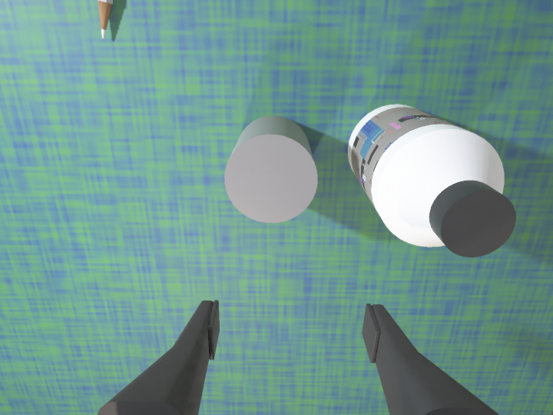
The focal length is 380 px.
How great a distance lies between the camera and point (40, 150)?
0.277 meters

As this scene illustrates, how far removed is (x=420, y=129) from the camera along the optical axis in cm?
18.8

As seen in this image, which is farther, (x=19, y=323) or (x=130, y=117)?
(x=19, y=323)

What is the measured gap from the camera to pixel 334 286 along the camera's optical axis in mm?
320

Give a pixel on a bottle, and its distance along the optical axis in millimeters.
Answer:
(432,180), 168 millimeters

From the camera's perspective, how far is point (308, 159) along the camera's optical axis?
0.211 metres

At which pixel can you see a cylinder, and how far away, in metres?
[271, 170], 0.214 metres

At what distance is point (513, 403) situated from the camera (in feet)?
1.211

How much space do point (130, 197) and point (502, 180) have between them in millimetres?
247

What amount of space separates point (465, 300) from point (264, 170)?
0.224 m

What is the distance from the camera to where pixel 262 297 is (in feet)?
1.065

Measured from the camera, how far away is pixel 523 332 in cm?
33.6

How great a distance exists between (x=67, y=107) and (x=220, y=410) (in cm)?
30.7

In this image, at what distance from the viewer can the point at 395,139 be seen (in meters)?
0.195

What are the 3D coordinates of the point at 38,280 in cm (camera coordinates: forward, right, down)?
(32.1, -20.2, 6.2)

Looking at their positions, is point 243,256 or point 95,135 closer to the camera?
point 95,135

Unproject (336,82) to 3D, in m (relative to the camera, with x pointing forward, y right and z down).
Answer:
(0.257, 0.041, -0.085)

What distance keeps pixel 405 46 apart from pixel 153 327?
30.2cm

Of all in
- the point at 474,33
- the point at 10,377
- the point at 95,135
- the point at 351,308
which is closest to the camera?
the point at 474,33
